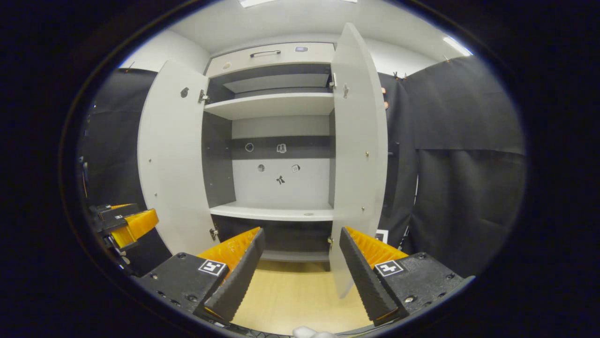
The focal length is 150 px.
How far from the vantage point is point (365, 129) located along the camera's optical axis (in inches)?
8.12

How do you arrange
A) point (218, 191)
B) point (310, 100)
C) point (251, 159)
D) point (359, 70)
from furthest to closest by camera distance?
point (251, 159)
point (218, 191)
point (310, 100)
point (359, 70)

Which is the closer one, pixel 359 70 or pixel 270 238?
pixel 359 70

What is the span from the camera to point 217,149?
0.595m

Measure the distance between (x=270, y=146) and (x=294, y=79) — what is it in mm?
394

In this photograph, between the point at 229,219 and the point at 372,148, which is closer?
the point at 372,148

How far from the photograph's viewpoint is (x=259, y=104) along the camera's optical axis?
468mm

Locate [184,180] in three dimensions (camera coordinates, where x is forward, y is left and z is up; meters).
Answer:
(0.375, 0.371, -0.028)

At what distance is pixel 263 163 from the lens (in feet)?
2.523

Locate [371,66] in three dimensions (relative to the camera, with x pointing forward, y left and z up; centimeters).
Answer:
(15.5, -10.8, 18.3)

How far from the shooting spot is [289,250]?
0.627 meters

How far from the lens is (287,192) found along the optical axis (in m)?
0.797

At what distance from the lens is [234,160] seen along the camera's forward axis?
767mm

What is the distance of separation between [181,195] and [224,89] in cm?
55.5

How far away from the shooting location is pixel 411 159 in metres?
0.903

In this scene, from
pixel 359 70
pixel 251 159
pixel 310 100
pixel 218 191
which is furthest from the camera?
pixel 251 159

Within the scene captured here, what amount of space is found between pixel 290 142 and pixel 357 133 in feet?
1.750

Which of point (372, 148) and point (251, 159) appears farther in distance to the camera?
point (251, 159)

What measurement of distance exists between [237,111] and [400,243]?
168.7cm

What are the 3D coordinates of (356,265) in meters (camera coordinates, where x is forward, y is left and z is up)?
(0.086, -0.041, -0.078)

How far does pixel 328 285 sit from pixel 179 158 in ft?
2.675

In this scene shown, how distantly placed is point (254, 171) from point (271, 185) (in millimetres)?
125

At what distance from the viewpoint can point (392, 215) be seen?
998 millimetres
